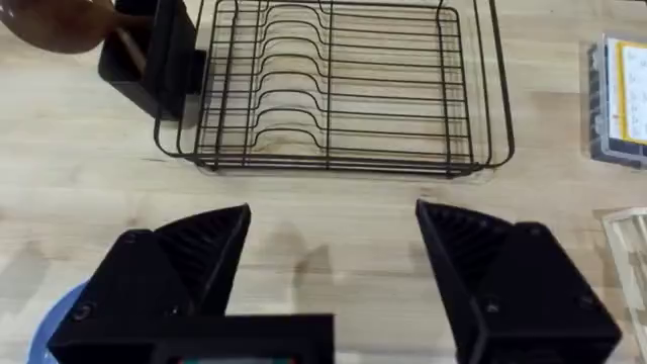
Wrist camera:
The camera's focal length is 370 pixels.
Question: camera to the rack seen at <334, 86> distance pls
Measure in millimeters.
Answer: Roughly 536 mm.

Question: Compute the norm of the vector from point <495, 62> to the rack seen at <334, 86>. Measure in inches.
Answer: Estimated: 9.7 in.

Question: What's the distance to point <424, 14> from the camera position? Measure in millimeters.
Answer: Point <424, 14> sits about 578 mm away.

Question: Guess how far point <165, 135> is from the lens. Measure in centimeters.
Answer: 50.7 cm or so.

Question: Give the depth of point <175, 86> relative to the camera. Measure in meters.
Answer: Roughly 0.454 m from the viewpoint.

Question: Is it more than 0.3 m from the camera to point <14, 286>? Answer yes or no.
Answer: yes

